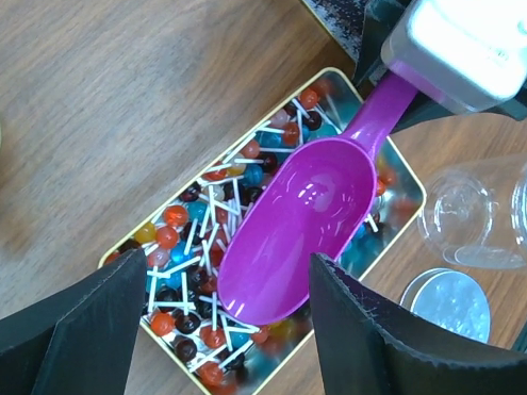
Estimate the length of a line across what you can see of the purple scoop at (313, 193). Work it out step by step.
Actual size ≈ 5.7 cm
Opposite edges: (279, 169), (357, 225)
Size in the image = √((357 - 279)² + (225 - 169)²) = 96 px
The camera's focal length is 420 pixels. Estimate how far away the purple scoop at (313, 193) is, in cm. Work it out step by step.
Distance = focal length × actual size / size in the image = 420 × 5.7 / 96 = 24.9 cm
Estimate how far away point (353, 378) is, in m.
0.089
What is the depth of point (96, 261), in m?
0.254
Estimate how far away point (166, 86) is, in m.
0.275
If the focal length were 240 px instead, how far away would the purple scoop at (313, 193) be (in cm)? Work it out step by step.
Distance = focal length × actual size / size in the image = 240 × 5.7 / 96 = 14.2 cm
